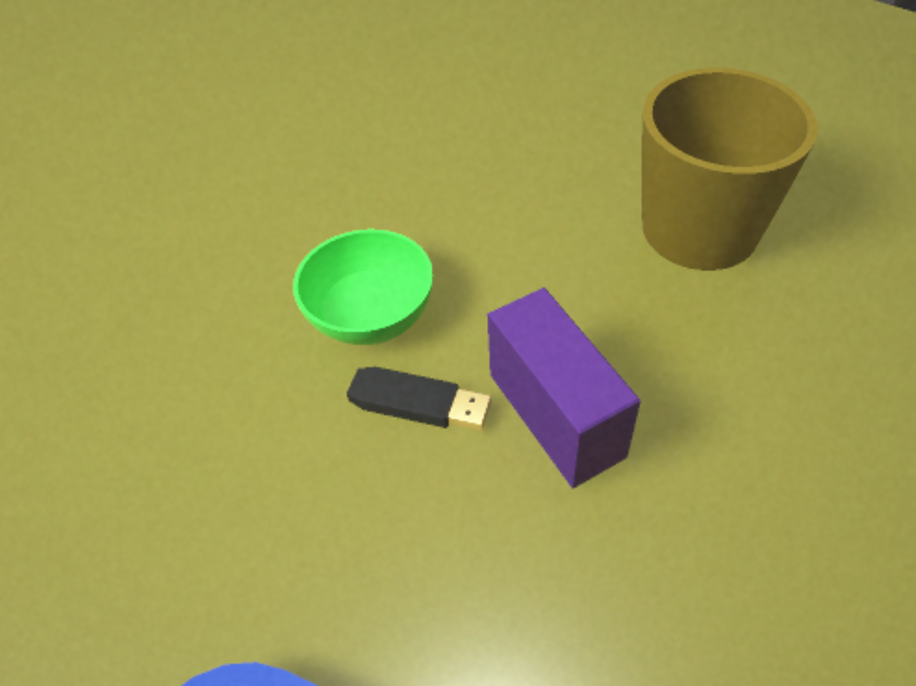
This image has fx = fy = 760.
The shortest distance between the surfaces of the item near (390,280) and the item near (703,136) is 3.5 in.
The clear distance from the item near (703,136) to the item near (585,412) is 2.5 in.
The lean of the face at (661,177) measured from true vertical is 7°.
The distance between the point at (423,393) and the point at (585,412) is 2.6 in.
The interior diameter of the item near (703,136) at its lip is 2.2 in.
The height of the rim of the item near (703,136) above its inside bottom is 2.0 in.
